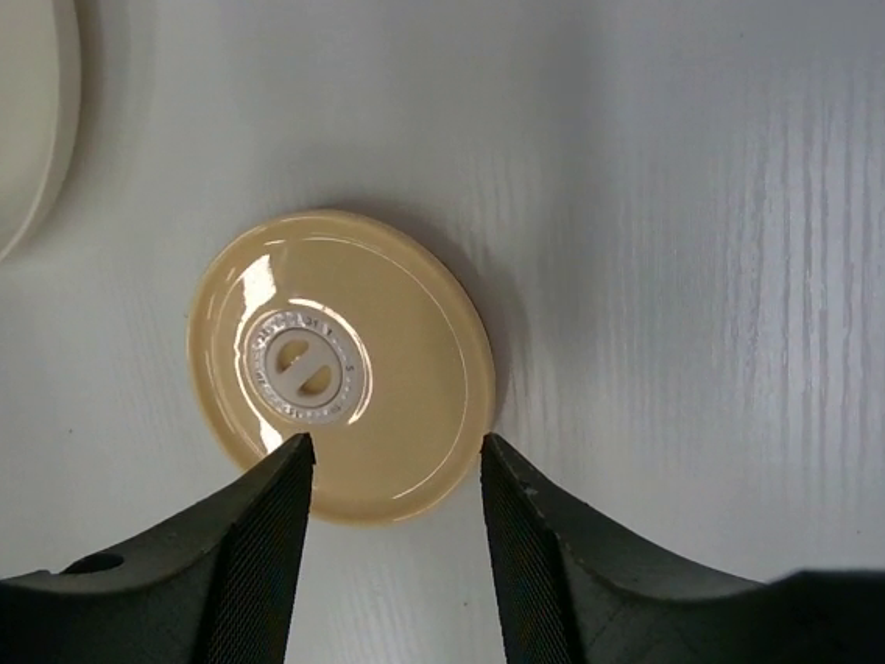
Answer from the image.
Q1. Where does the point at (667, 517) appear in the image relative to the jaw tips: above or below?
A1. below

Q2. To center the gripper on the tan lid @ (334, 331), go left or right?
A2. left

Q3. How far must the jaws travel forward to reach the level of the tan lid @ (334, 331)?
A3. 62 millimetres

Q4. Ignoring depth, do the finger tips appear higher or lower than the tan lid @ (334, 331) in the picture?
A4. lower

